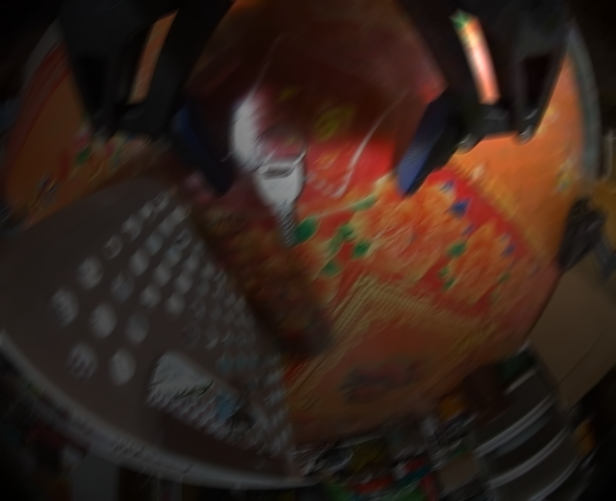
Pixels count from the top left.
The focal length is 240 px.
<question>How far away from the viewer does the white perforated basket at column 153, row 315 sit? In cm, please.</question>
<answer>6.8 centimetres</answer>
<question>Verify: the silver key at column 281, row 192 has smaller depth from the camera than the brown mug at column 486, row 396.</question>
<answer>yes</answer>
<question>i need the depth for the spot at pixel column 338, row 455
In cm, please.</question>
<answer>38.8 centimetres</answer>
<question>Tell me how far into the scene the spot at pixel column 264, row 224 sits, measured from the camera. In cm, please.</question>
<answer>14.5 centimetres</answer>
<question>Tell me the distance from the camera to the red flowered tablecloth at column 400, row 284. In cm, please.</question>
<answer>18.7 centimetres</answer>
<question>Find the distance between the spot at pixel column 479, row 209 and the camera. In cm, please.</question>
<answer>15.8 centimetres</answer>
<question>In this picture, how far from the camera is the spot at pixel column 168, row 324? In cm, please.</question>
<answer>7.4 centimetres</answer>
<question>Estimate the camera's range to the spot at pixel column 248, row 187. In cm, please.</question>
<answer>13.1 centimetres</answer>
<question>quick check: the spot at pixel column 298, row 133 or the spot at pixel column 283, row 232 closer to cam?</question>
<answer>the spot at pixel column 298, row 133</answer>
